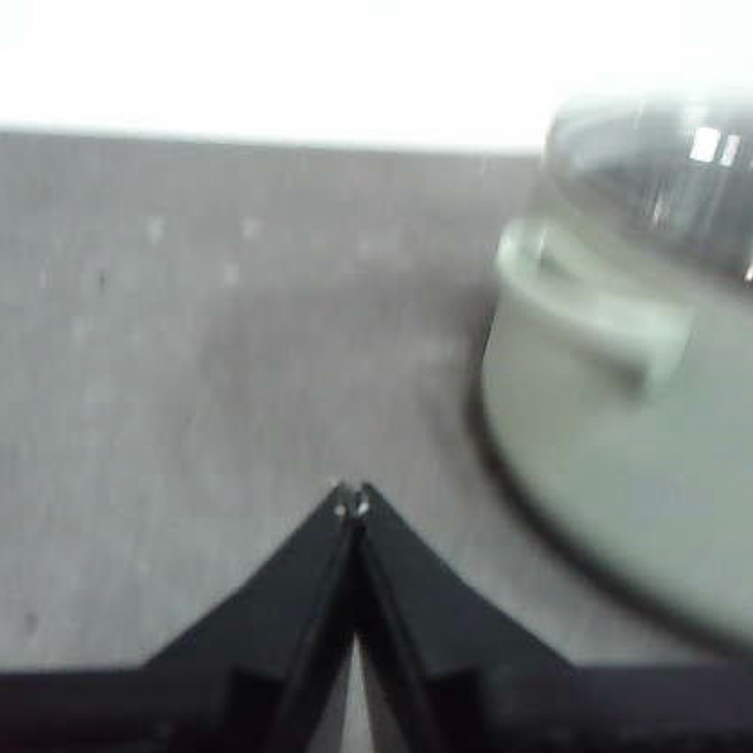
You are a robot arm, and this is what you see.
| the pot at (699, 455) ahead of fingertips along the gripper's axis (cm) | 11.7 |
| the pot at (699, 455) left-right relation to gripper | right |
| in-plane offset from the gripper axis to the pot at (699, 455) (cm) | 11.0 right; 5.2 down |
